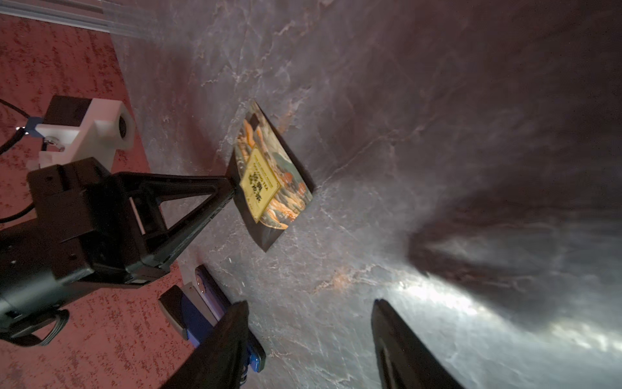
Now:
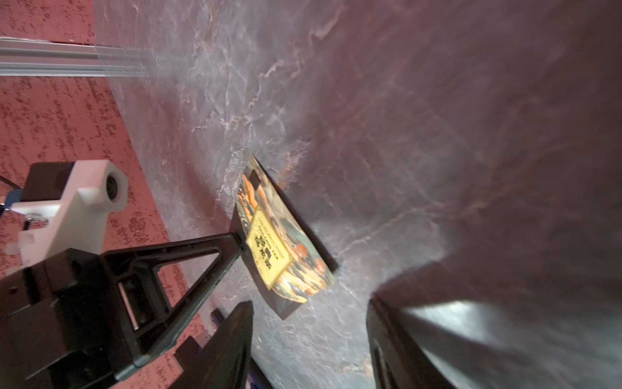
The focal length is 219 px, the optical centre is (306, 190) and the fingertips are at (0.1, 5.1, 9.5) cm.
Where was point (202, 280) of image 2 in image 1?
[200, 209]
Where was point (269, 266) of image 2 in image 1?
[259, 199]
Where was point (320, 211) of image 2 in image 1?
[311, 148]
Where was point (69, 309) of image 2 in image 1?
[93, 201]
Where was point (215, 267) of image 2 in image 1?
[211, 201]
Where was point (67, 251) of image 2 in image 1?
[91, 158]
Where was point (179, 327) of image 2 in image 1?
[179, 243]
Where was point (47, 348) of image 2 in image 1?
[77, 222]
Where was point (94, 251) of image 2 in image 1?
[108, 170]
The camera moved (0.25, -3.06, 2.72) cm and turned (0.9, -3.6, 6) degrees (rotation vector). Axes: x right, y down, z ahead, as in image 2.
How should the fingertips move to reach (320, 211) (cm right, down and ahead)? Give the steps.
Same point in image 1: (311, 148)
Lens distortion: small, but non-square pixels can throw off triangulation
Depth by eye ≈ 10.1 cm
Right of the camera = (x - centre x) × depth / focal length = (320 - 306) × 10.1 / 219 = 0.6 cm
Down from the camera = (y - centre y) × depth / focal length = (211 - 190) × 10.1 / 219 = 1.0 cm
From the fingertips = (right, down, depth) - fingertips = (0.6, 1.0, 10.1) - (0.1, 5.1, 9.5) = (0.5, -4.1, 0.6) cm
Between the fingers? no
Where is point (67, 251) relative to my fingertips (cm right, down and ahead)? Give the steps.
Same point in image 1: (91, 158)
Lens distortion: small, but non-square pixels can throw off triangulation
Depth by eye ≈ 11.2 cm
Right of the camera ≈ -12.3 cm
Down from the camera ≈ 2.9 cm
From the fingertips = (right, down, depth) - fingertips = (-12.3, 2.9, 11.2) - (0.1, 5.1, 9.5) = (-12.4, -2.2, 1.7) cm
Between the fingers? no
